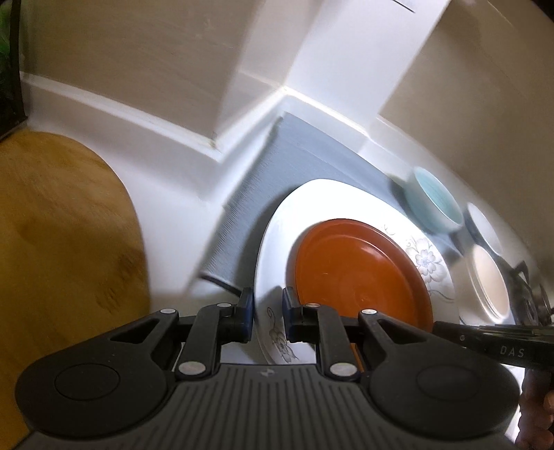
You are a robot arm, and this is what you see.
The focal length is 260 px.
Nearer to camera: the wooden board near column 66, row 235, or the white tabletop near column 180, row 222?
[A] the wooden board [B] the white tabletop
=> A
Nearer to camera: pixel column 355, row 19, or pixel column 67, row 344?
[A] pixel column 355, row 19 [B] pixel column 67, row 344
=> B
Nearer to camera: pixel column 336, row 59, or pixel column 346, row 295?
[A] pixel column 346, row 295 [B] pixel column 336, row 59
=> A
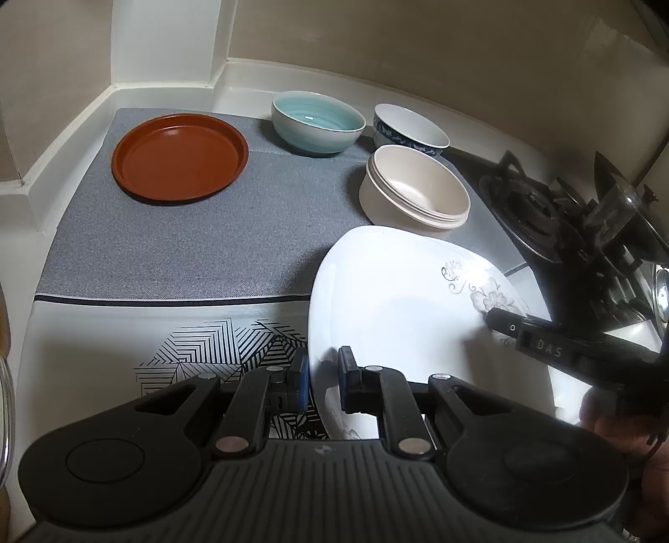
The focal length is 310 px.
Nearer to camera: pixel column 213, row 240, or pixel column 563, row 343?
[A] pixel column 213, row 240 [B] pixel column 563, row 343
=> B
Nearer to camera: the white flower-patterned plate near column 402, row 309, or the white corner column near column 167, row 42?
[A] the white corner column [B] the white flower-patterned plate
=> B
Nearer to camera: the patterned mat near column 218, row 347, or pixel column 416, row 207?
[A] the patterned mat near column 218, row 347 [B] pixel column 416, row 207
=> A
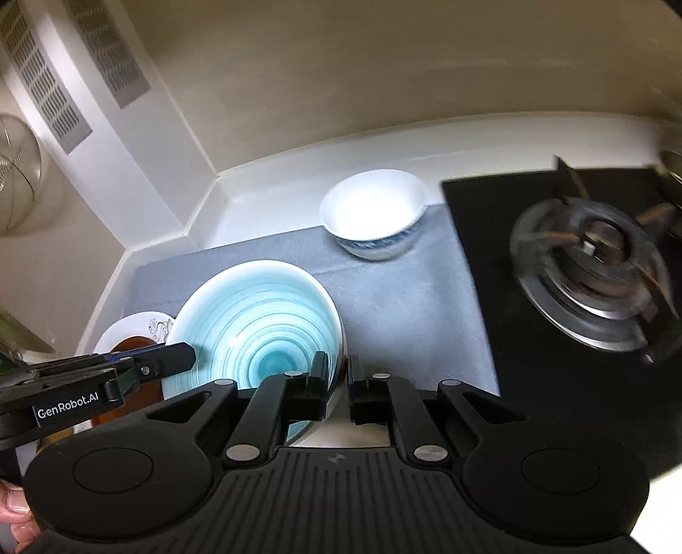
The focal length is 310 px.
Nearer to camera: pixel column 529, row 373, or pixel column 287, row 540?
[A] pixel column 529, row 373 [B] pixel column 287, row 540
=> B
Nearer to camera: the burner near column 593, row 264, or pixel column 306, row 229?
[A] pixel column 306, row 229 [B] the burner near column 593, row 264
=> B
